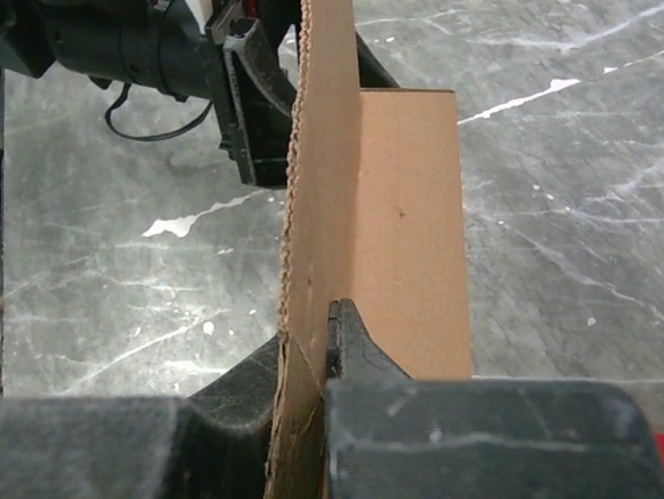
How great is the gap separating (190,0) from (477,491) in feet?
0.83

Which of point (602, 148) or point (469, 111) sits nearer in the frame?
point (602, 148)

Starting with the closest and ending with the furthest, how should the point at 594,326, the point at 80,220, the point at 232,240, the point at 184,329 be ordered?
the point at 594,326 → the point at 184,329 → the point at 232,240 → the point at 80,220

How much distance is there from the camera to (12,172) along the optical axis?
414 mm

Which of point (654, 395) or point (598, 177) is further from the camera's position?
point (598, 177)

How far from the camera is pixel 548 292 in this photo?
0.30m

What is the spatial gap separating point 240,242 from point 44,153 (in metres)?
0.19

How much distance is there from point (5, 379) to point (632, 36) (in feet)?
1.62

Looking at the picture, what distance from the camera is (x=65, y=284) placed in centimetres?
35.9

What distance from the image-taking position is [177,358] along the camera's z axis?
1.054 feet

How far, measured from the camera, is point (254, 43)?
243mm

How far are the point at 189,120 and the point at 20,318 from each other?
0.18 metres

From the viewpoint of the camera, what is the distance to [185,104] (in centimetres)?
41.8

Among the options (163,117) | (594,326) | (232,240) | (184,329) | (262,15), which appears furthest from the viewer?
(163,117)

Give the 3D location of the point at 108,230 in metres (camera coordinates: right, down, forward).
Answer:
(-0.158, -0.013, 0.374)

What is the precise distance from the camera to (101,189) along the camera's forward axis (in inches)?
15.42

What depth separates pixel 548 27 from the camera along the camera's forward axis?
396 mm

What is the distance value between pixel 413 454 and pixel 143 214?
372mm

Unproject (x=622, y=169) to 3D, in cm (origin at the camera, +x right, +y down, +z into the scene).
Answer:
(18.8, -5.2, 33.1)

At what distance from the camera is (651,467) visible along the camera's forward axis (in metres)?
0.03

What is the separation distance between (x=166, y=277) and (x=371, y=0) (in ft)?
0.94

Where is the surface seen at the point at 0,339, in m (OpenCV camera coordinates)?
(-0.218, 0.059, 0.349)
